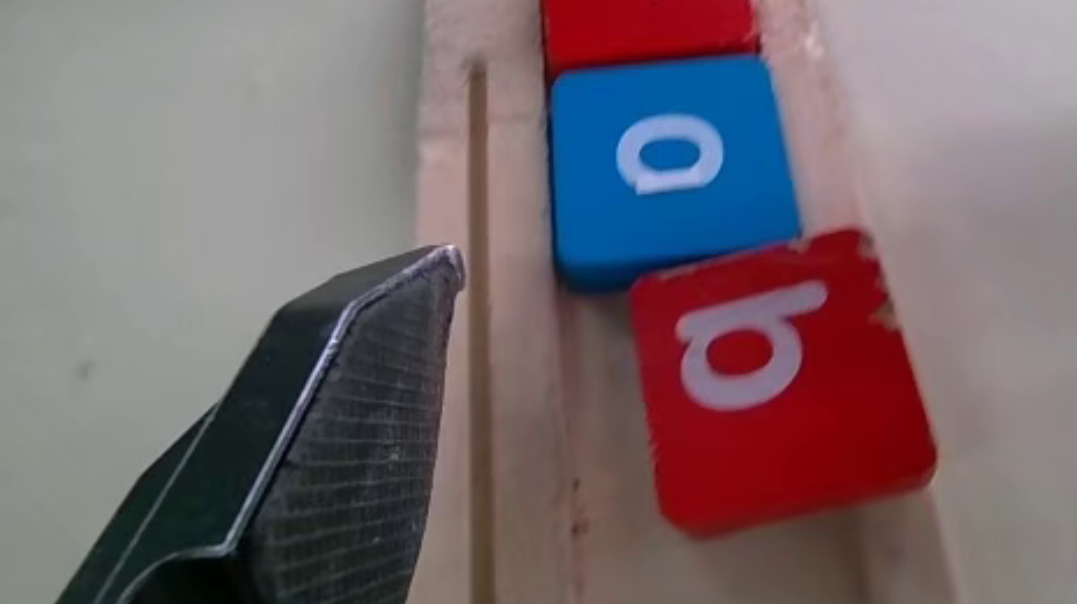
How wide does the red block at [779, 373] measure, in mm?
Around 30 mm.
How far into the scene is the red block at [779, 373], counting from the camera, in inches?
Around 4.1 in.
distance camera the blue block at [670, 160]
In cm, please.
Around 12.3 cm.
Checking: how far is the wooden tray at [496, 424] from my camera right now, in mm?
Around 108 mm.
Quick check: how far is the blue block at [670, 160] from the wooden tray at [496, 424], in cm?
Around 4.1 cm.
